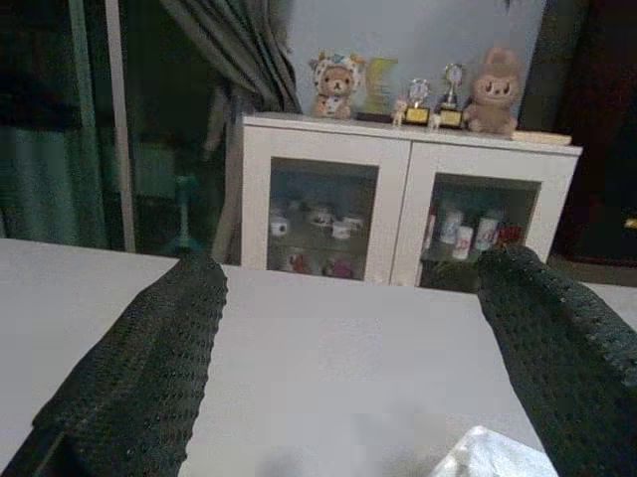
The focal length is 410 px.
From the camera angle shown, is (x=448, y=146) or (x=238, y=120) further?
(x=238, y=120)

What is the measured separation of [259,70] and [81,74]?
580 millimetres

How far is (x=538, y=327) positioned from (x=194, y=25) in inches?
47.20

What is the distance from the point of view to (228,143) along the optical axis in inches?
48.43

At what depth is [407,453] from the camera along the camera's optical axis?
279 millimetres

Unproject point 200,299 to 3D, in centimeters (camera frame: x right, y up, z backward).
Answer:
(-2.5, -1.4, -8.4)

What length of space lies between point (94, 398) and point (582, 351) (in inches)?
2.98

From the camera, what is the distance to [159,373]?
0.07m

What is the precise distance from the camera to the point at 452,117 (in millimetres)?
1099

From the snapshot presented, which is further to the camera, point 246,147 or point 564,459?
point 246,147

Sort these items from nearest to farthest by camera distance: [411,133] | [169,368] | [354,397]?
1. [169,368]
2. [354,397]
3. [411,133]

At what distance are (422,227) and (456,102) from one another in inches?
16.55

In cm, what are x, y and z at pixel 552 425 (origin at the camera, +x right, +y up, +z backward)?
(4.2, -3.5, -7.3)

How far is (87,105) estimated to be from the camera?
1257 millimetres

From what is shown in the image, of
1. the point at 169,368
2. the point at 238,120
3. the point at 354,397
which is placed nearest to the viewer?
the point at 169,368

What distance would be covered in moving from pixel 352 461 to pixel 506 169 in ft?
2.57

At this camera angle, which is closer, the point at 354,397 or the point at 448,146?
the point at 354,397

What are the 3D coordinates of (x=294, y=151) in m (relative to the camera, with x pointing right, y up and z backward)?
(-0.061, 0.182, -0.882)

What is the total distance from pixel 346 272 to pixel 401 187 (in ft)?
0.85

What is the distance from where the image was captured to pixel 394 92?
1103mm

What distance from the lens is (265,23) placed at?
102.4 centimetres

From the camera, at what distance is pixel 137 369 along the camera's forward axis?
2.41 inches

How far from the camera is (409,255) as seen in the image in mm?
955
